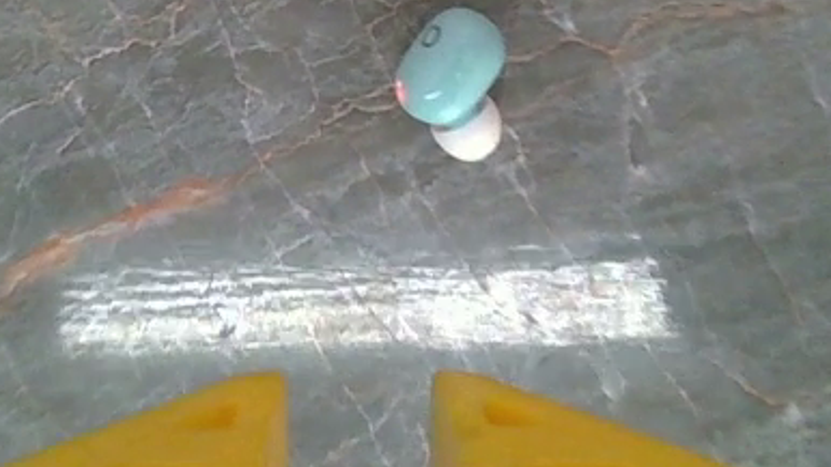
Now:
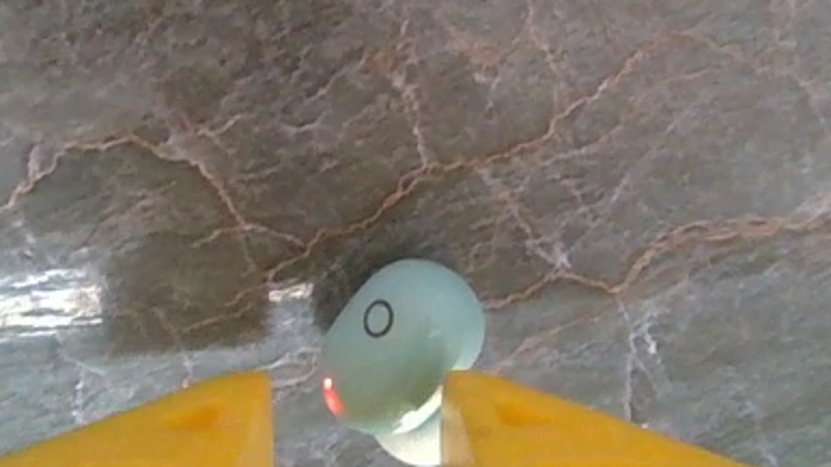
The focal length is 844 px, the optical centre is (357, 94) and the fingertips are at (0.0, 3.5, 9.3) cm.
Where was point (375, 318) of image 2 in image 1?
[429, 36]
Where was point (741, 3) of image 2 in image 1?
out of view
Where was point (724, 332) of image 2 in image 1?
[700, 93]
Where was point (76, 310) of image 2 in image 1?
[247, 45]
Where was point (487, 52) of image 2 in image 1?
out of view
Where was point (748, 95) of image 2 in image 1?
out of view
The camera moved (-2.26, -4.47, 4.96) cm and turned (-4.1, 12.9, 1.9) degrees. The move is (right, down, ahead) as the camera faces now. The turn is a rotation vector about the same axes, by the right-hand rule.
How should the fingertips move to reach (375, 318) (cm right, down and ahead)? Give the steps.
In image 1: (429, 36)
Lens distortion: small
Without the rotation = (429, 36) rotated by (4.1, -12.9, -1.9) degrees = (235, -25)
Parallax in y = -25 − 318 = -343 px
Pixels from centre = -25 − 94 = -119 px
Depth = (focal length × move down − pixels from centre × move ahead) ÷ parallax = (844 × (-4.47) − (-119) × 4.96) ÷ (-343) = (-3772.68 − (-590.24)) ÷ (-343) = -3182.44 ÷ (-343) = 9.3 cm
Right of the camera = (x − centre x) × depth ÷ focal length = (375 − 357) × 9.3 ÷ 844 = 0.2 cm
Down from the camera = (y − centre y) × depth ÷ focal length = (318 − 94) × 9.3 ÷ 844 = 2.5 cm
From the fingertips = (right, down, depth) − fingertips = (0.2, 2.5, 9.3) − (0.0, 3.5, 9.3) = (0.2, -1.0, 0.0) cm
Would closing now pinch that exact spot? yes
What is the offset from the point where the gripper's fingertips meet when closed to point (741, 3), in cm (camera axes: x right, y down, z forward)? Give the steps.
In image 1: out of view, so can't triangulate
Depth by eye ≈ 9.8 cm
Right of the camera = (x − centre x) × depth ÷ focal length = (741 − 357) × 9.8 ÷ 844 = 4.5 cm
Down from the camera = (y − centre y) × depth ÷ focal length = (3 − 94) × 9.8 ÷ 844 = -1.1 cm
From the fingertips = (right, down, depth) − fingertips = (4.5, -1.1, 9.8) − (0.0, 3.5, 9.3) = (4.5, -4.6, 0.5) cm
Would closing now pinch that exact spot? no
